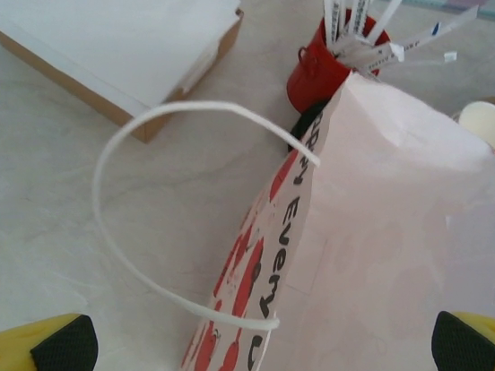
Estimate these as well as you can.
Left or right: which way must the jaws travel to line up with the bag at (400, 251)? right
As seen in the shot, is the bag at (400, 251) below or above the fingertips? above
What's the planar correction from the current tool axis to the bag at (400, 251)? right 0.115 meters; down 0.094 meters
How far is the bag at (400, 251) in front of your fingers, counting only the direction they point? approximately 0.173 meters
